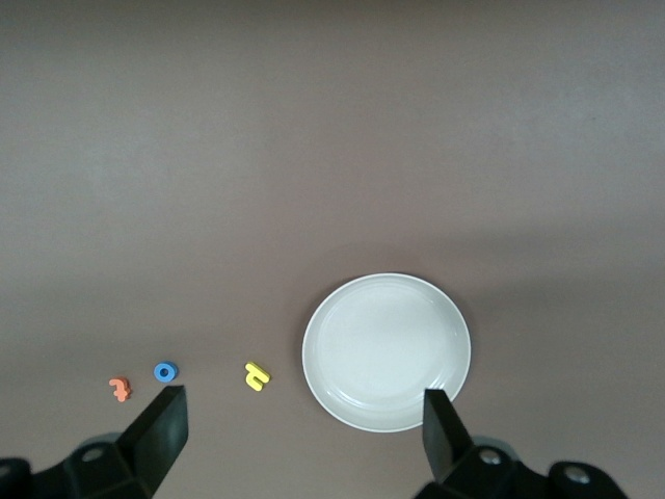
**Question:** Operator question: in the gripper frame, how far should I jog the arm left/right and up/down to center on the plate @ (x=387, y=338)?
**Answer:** 7.7 centimeters to the right / 8.4 centimeters down

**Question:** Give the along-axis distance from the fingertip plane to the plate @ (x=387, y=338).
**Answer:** 31.7 centimeters

